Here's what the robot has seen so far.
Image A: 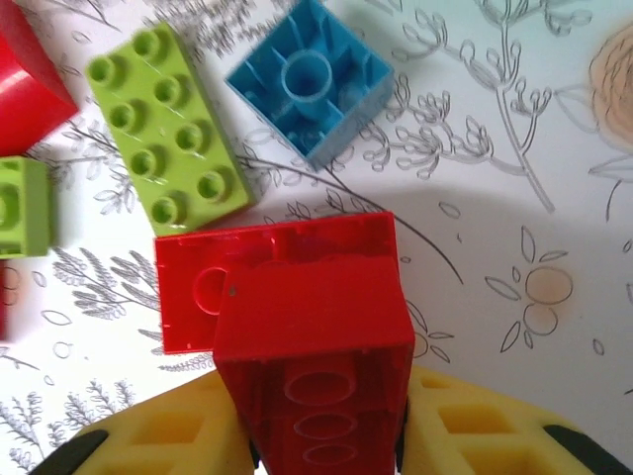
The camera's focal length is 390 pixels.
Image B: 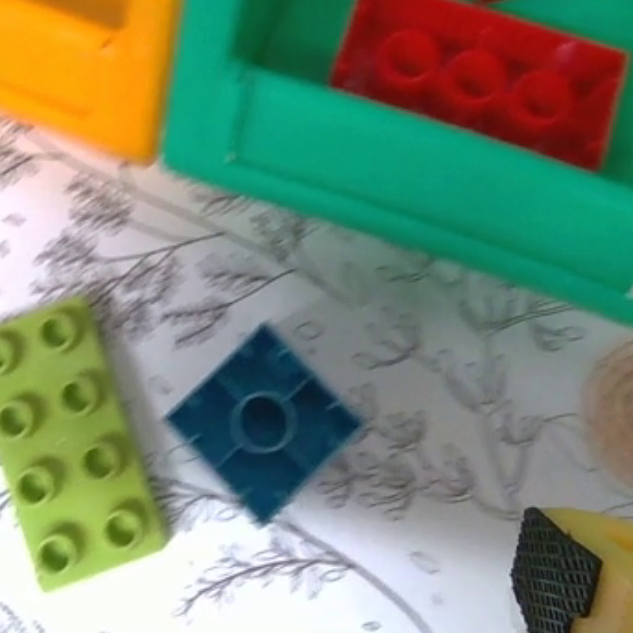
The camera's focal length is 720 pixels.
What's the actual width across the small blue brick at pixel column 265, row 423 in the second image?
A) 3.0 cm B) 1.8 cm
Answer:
A)
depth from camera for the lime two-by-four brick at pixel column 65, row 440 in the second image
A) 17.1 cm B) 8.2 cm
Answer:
A)
